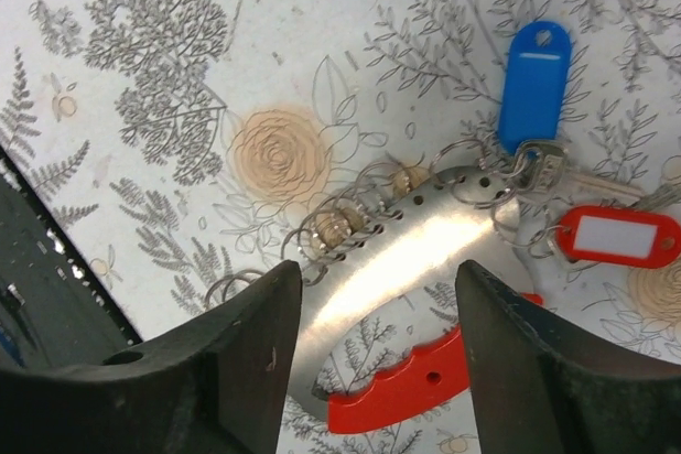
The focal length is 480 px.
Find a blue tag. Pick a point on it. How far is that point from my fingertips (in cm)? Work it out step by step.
Where the fingertips would meet: pixel (377, 270), depth ≈ 14.9 cm
Blue tag: pixel (539, 51), depth ≈ 16.8 cm
Ahead = object depth - fingertip depth = 16.8 - 14.9 = 1.9 cm
Right of the fingertips ≈ 5.7 cm
Down from the fingertips ≈ -7.5 cm
Total distance = √(ahead² + right² + down²) = √(1.9² + 5.7² + (-7.5)²) = 9.6 cm
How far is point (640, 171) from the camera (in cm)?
18.2
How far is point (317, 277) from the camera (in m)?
0.20
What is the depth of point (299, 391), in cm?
22.5
